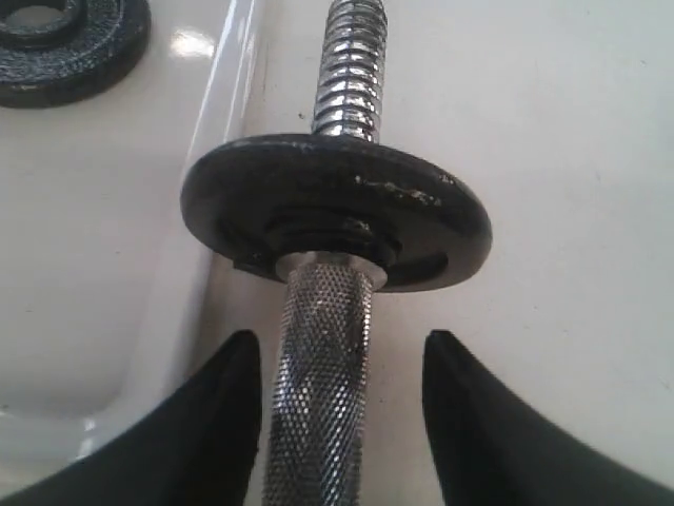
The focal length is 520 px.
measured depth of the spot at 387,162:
103 mm.
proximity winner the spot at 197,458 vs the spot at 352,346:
The spot at 197,458.
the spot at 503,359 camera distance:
208 mm.
